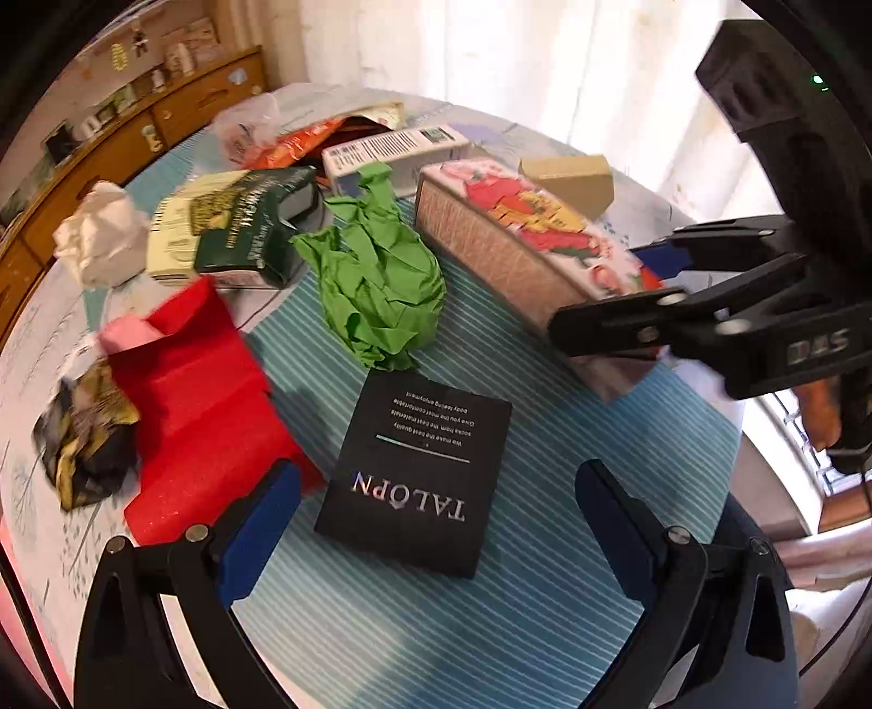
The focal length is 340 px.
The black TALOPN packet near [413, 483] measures 59 mm across.
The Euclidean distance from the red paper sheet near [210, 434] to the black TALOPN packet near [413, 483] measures 82 mm.
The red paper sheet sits 108 mm from the camera.
